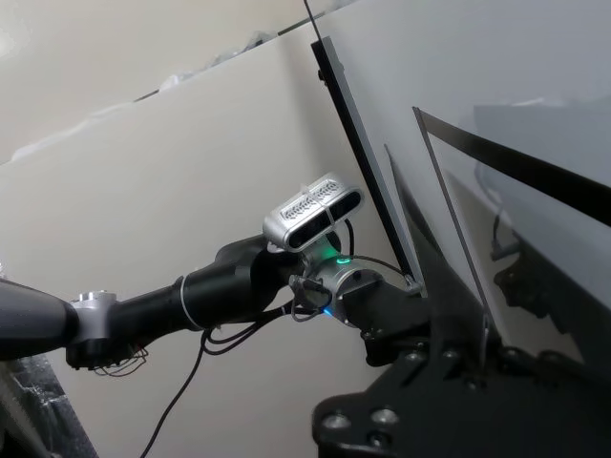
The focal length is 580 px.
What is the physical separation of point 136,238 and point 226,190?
194mm

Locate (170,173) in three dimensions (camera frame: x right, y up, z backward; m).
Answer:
(-0.263, 0.117, -1.061)

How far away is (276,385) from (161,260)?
322mm

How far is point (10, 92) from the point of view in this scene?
1182 millimetres

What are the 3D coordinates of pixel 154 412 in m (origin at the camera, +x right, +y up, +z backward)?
(-0.306, -0.338, -1.118)

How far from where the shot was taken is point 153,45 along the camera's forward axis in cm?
116.2

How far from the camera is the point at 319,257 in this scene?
0.61 m

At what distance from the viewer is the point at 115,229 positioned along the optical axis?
1081mm

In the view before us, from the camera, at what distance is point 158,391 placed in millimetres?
1112

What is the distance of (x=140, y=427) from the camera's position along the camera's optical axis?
44.24 inches

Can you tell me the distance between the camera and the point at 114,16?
45.41 inches

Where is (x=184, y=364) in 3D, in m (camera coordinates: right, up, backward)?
(-0.245, -0.243, -1.100)

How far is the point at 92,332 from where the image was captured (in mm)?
657

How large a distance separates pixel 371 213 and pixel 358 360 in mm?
281

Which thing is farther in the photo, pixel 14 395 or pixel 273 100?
pixel 14 395

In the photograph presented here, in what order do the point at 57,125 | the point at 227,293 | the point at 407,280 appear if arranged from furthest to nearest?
the point at 57,125 → the point at 407,280 → the point at 227,293

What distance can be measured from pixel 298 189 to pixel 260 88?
0.628ft

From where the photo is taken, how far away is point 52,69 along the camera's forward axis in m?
1.17

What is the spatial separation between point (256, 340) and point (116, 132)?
458mm

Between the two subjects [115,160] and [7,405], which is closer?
[115,160]

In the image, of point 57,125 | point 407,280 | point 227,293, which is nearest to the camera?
point 227,293

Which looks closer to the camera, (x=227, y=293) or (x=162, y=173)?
(x=227, y=293)

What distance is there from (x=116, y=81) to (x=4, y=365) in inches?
24.39
